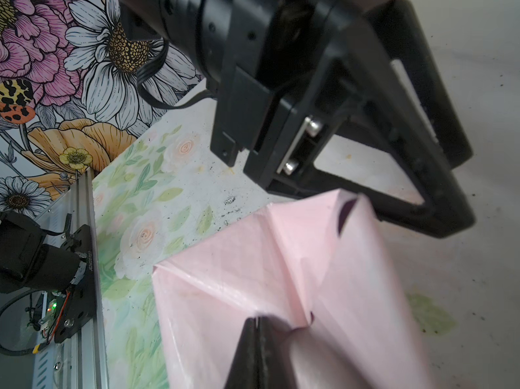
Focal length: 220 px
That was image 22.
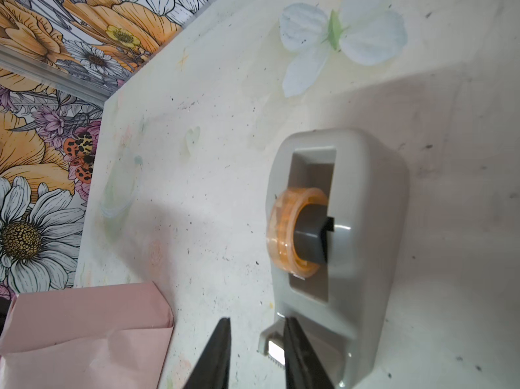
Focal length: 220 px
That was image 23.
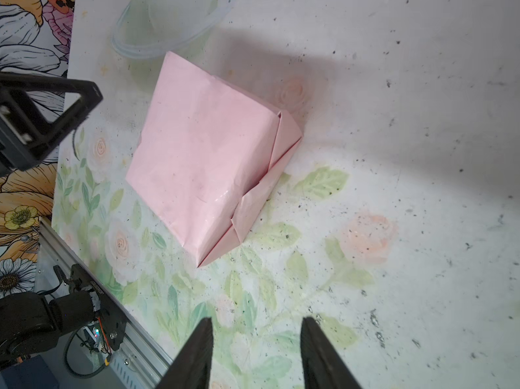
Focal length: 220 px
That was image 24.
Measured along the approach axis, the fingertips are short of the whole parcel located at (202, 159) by 12.0 cm.
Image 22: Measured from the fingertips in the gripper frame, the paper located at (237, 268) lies 0.8 cm to the left, 1.2 cm up and 2.3 cm forward.
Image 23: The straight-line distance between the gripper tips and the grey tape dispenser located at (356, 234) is 5.7 cm.
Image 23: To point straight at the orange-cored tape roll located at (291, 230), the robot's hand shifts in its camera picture up.
